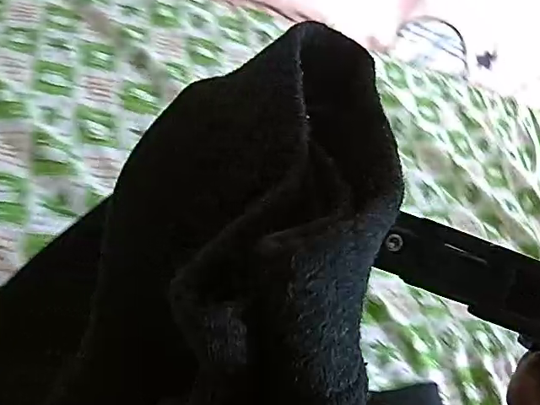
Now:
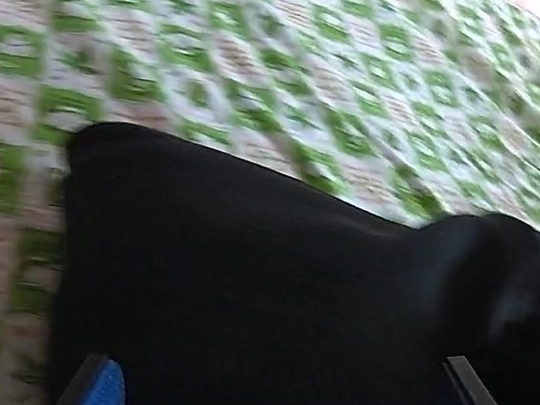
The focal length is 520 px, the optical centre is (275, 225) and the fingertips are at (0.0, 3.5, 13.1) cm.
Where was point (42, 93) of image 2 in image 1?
[28, 239]
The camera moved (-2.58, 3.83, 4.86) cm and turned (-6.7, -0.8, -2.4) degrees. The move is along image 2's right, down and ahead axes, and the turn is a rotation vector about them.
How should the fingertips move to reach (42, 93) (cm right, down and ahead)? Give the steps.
Match in image 1: (28, 239)
Lens distortion: too large to triangulate
Estimated depth ~ 25.8 cm
Right of the camera ~ -12.8 cm
Down from the camera ~ -7.2 cm
From the fingertips = (right, down, depth) - fingertips = (-12.8, -7.2, 25.8) - (0.0, 3.5, 13.1) = (-12.8, -10.7, 12.7) cm
Between the fingers? no
